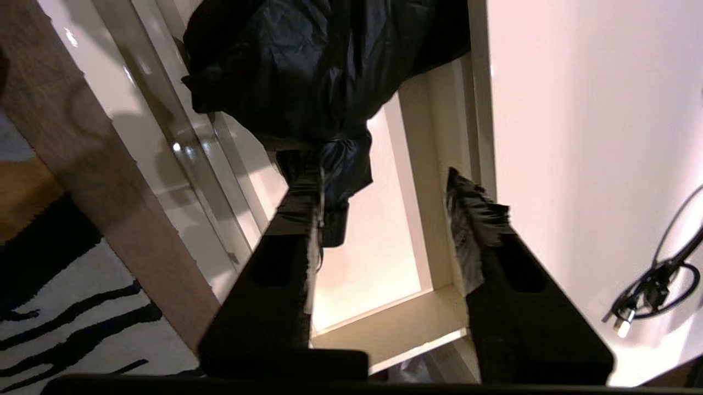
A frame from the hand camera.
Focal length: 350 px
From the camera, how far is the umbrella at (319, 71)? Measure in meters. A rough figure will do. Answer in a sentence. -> The umbrella at (319, 71) lies at roughly 0.21 m from the camera.
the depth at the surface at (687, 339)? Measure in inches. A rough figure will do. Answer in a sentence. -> From the viewpoint of this photo, the surface at (687, 339) is 17 in away.
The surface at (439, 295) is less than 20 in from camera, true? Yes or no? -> Yes.
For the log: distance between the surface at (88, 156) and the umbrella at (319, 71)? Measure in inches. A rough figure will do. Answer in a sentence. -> The estimated distance from the umbrella at (319, 71) to the surface at (88, 156) is 20 in.
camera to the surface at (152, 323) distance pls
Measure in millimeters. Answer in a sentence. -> In this image, the depth of the surface at (152, 323) is roughly 687 mm.
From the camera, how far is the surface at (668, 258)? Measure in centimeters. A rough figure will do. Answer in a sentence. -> The camera is separated from the surface at (668, 258) by 34 cm.
